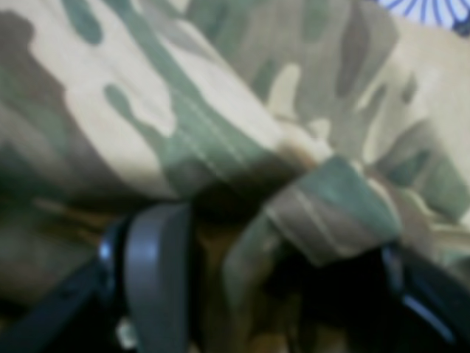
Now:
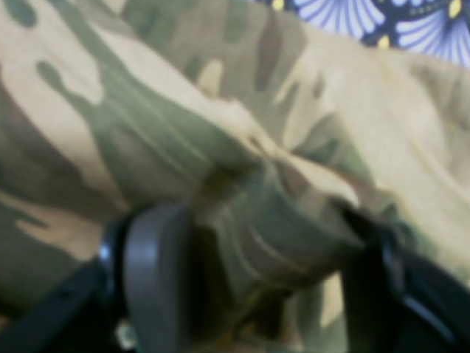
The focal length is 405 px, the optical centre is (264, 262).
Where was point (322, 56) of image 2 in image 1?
[416, 53]
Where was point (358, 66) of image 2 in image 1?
[457, 62]
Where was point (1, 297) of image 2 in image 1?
hidden
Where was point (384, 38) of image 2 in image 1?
out of view
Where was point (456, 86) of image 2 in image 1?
out of view
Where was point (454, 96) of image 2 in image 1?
out of view
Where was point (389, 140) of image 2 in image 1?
out of view
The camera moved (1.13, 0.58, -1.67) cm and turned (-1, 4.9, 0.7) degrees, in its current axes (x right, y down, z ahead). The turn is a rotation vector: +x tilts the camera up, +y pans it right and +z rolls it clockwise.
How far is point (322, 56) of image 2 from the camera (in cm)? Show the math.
Same point in image 1: (416, 53)
Lens distortion: small
Without the rotation = (416, 53) rotated by (1, -4.9, -0.7) degrees = (376, 48)
Parallax in x = 376 − 322 = 54 px
Pixels from centre = 376 − 264 = 112 px
Depth = (focal length × move right − pixels from centre × move ahead) ÷ parallax = (405 × 1.13 − 112 × (-1.67)) ÷ 54 = (457.65 − (-187.04)) ÷ 54 = 644.69 ÷ 54 = 11.9 cm
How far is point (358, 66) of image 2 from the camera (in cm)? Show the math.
Same point in image 1: (457, 62)
Lens distortion: small
Without the rotation = (457, 62) rotated by (1, -4.9, -0.7) degrees = (415, 58)
Parallax in x = 415 − 358 = 57 px
Pixels from centre = 415 − 264 = 151 px
Depth = (focal length × move right − pixels from centre × move ahead) ÷ parallax = (405 × 1.13 − 151 × (-1.67)) ÷ 57 = (457.65 − (-252.17)) ÷ 57 = 709.82 ÷ 57 = 12.5 cm
